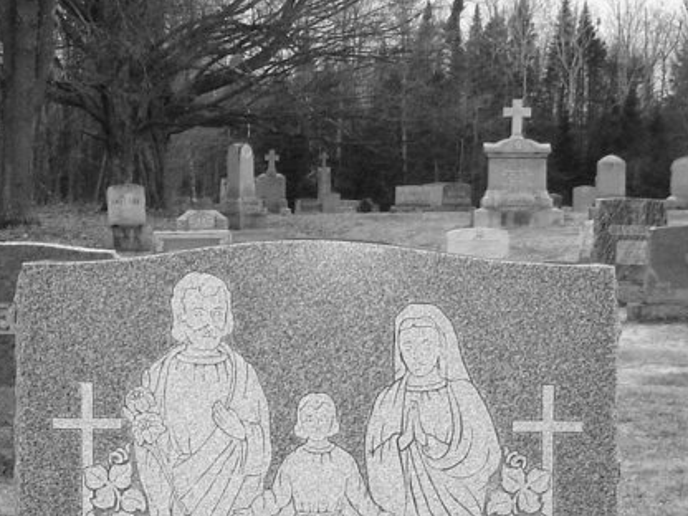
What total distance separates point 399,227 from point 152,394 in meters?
29.5

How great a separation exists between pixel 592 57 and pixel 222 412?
214 ft

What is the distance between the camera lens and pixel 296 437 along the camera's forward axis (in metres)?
3.93

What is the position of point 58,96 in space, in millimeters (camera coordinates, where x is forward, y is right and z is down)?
(33368, -6439, -3643)

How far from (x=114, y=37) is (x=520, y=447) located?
26.9 meters

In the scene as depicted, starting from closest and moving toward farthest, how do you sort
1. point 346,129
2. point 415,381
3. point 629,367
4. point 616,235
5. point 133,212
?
point 415,381 < point 629,367 < point 616,235 < point 133,212 < point 346,129

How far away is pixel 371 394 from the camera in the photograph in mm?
3922

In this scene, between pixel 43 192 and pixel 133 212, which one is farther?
pixel 43 192

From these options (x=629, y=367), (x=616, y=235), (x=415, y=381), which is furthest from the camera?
(x=616, y=235)

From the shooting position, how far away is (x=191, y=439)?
393 cm

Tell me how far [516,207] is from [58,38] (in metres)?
10.8

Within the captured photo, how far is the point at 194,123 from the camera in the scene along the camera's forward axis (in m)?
34.8

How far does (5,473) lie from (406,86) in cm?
3137

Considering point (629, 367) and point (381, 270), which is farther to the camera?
point (629, 367)

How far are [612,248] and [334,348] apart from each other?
1717 cm

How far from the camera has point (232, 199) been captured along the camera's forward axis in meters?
34.1

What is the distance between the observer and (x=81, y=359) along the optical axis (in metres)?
3.93

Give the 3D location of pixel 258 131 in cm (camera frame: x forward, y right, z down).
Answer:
(3985, -229, -338)

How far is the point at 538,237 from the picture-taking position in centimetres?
2953

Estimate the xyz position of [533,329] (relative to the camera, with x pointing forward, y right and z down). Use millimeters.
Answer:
(3949, 496, 190)

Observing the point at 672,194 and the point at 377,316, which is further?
the point at 672,194

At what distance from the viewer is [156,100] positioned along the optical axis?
33173 mm

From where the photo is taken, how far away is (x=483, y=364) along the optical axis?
3939mm
